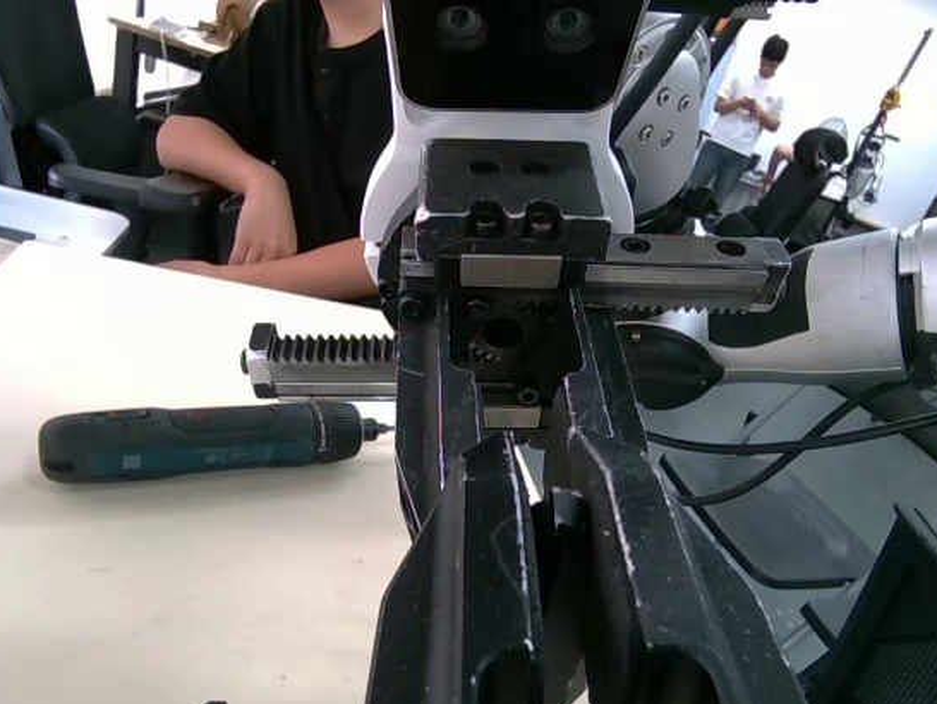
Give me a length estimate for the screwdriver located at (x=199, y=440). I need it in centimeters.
It's 19.6 cm long.

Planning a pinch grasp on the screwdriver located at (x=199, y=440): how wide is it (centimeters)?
Approximately 3.6 cm.

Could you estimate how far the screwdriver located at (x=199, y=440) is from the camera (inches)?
Close to 14.4 in.

